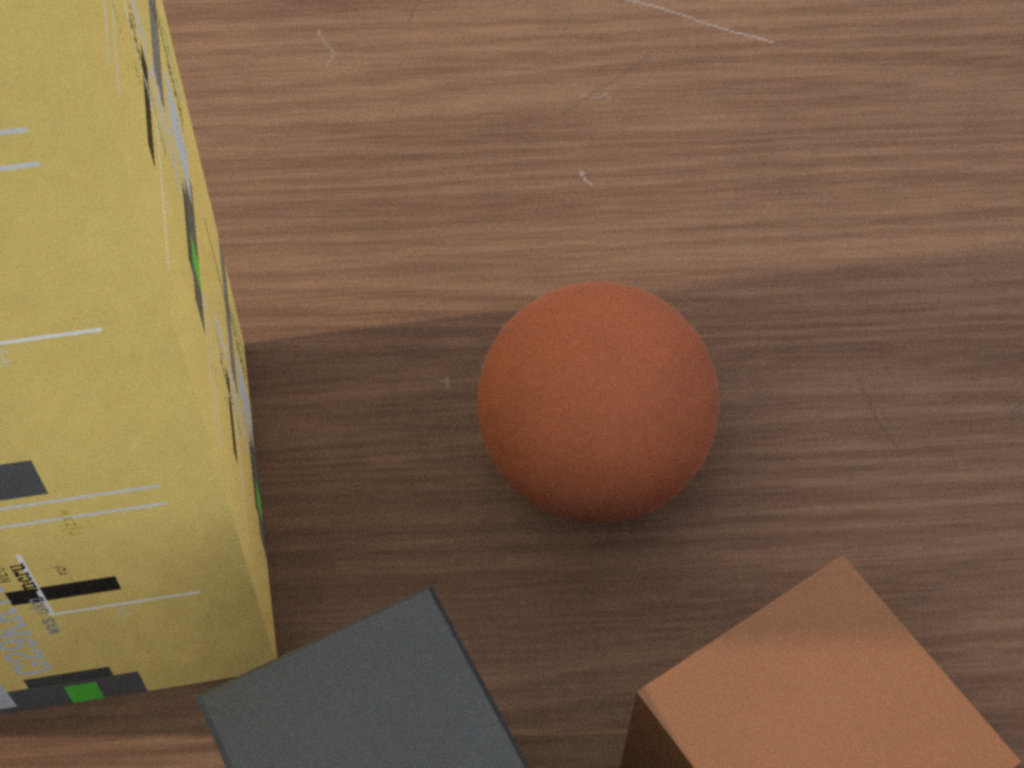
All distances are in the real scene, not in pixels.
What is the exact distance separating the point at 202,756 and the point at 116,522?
65 mm

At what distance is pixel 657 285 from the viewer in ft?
1.069

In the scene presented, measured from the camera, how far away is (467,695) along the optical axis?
21.4 cm

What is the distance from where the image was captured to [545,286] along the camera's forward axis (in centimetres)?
32.6

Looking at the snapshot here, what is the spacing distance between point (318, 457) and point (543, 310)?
57 mm

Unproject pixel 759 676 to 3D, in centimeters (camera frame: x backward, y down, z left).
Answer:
(-24.1, 4.4, -3.7)

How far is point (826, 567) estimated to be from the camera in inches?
9.85

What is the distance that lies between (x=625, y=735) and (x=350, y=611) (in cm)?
5.3

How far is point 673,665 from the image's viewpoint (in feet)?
0.931

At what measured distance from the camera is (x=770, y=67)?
1.170ft

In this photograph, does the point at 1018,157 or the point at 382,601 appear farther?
the point at 1018,157

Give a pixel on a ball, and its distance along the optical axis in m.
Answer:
(598, 402), 0.265 m

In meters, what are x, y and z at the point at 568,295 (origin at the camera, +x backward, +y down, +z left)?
(-0.277, -0.015, -0.010)

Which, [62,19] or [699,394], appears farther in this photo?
[699,394]

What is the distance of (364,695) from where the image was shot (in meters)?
0.214

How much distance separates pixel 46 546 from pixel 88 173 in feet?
0.270

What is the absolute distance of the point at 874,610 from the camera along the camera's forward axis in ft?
0.809

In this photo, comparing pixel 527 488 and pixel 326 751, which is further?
pixel 527 488
